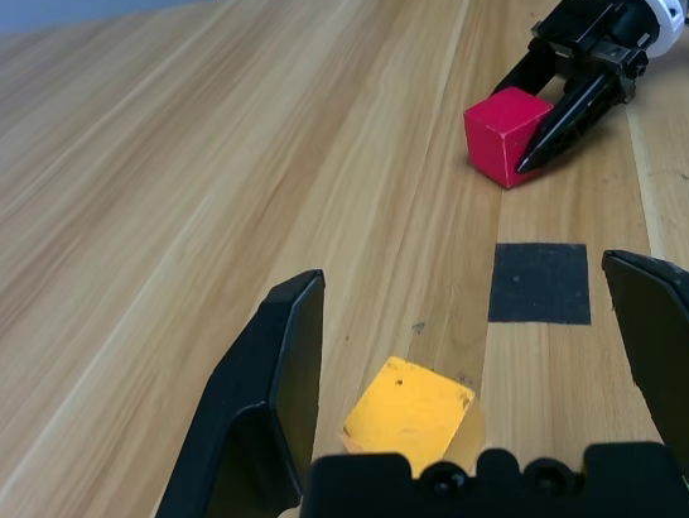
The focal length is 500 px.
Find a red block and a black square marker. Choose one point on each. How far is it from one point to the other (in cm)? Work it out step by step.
Red block: at (500, 125), depth ≈ 29.5 cm
Black square marker: at (539, 286), depth ≈ 26.1 cm
Difference in the image plane ≈ 9.4 cm
Depth difference = 29.5 - 26.1 = 3.4 cm
Distance = sqrt(difference in the image plane^2 + depth difference^2) = sqrt(9.4^2 + 3.4^2) = 10.0 cm
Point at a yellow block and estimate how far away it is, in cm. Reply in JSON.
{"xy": [417, 413], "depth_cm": 18.4}
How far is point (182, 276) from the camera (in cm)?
32.5
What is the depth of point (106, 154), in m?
0.47
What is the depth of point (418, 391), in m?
0.19
